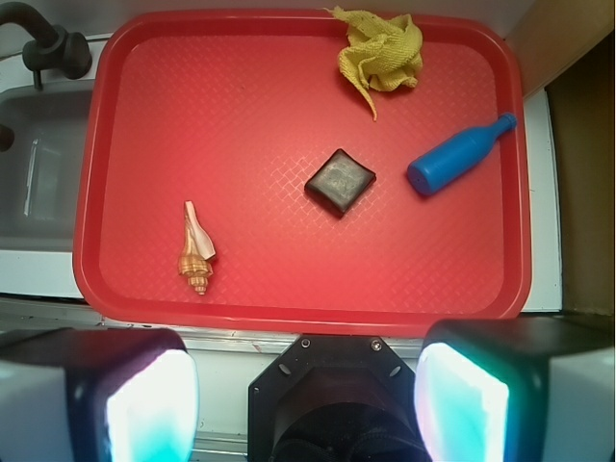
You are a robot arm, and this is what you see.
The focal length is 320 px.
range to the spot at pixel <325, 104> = 31 cm
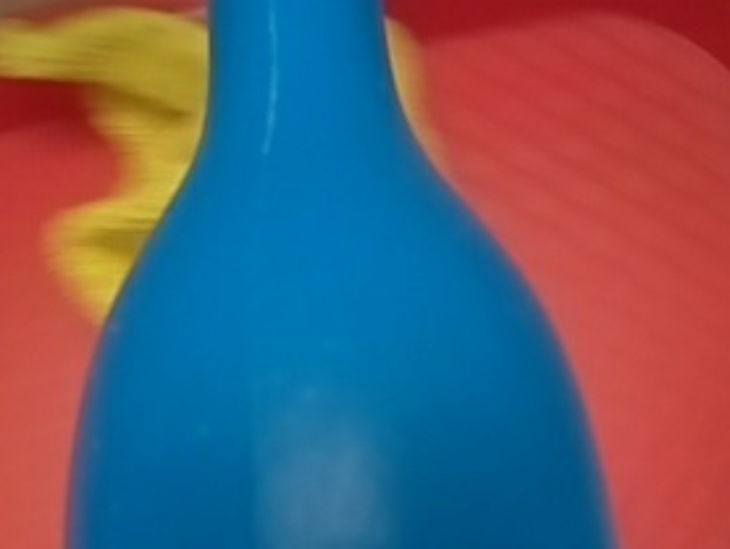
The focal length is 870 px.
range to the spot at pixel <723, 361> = 20 cm
